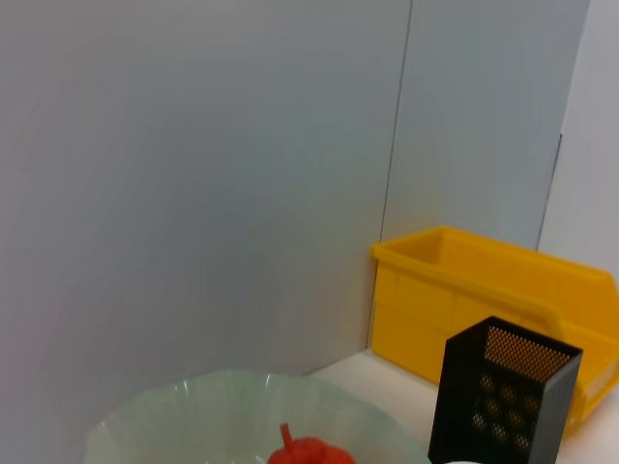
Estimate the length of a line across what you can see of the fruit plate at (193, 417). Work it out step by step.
Physical size ≈ 19.1 cm
Edge pixels: (106, 417), (392, 417)
Size in pixels = 392 − 106 = 286 px
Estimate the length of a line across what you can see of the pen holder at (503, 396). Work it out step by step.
Physical size ≈ 9.6 cm
Edge pixels: (438, 386), (570, 407)
Size in pixels = √((570 − 438)² + (407 − 386)²) = 134 px
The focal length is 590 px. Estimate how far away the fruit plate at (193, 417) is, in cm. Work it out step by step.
Depth = focal length × physical size / size in pixels = 590 × 19.1 / 286 = 39.4 cm
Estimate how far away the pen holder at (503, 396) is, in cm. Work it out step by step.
Depth = focal length × physical size / size in pixels = 590 × 9.6 / 134 = 42.3 cm
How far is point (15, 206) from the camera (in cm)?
32.2
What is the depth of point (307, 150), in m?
0.477
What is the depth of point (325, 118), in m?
0.482
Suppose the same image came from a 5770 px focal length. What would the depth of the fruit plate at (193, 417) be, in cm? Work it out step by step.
Depth = focal length × physical size / size in pixels = 5770 × 19.1 / 286 = 385.3 cm
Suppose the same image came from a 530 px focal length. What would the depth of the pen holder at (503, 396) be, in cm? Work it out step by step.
Depth = focal length × physical size / size in pixels = 530 × 9.6 / 134 = 38.0 cm
